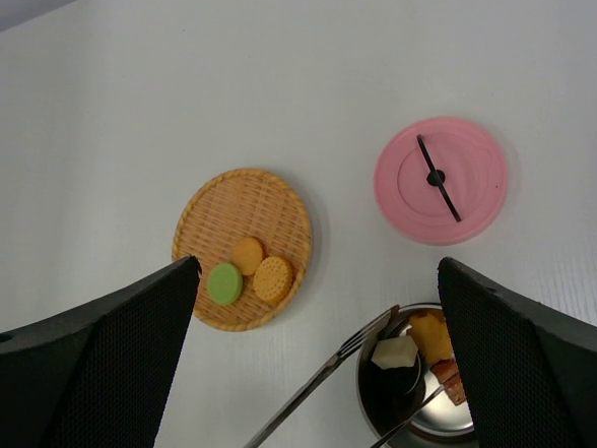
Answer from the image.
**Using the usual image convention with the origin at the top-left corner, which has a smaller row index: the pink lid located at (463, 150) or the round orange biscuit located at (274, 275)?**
the pink lid

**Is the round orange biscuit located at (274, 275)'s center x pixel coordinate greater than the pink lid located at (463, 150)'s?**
no

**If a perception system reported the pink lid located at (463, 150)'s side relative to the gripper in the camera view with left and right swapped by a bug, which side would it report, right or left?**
left

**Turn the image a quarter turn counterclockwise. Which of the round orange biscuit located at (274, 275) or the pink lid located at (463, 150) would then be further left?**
the pink lid

